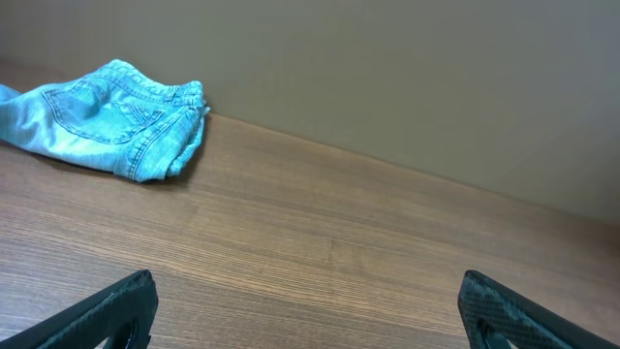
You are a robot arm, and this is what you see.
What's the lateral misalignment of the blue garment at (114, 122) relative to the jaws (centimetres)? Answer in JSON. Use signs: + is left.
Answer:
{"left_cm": 26.7}
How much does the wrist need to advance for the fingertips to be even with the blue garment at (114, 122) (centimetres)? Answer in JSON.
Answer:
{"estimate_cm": 34.1}
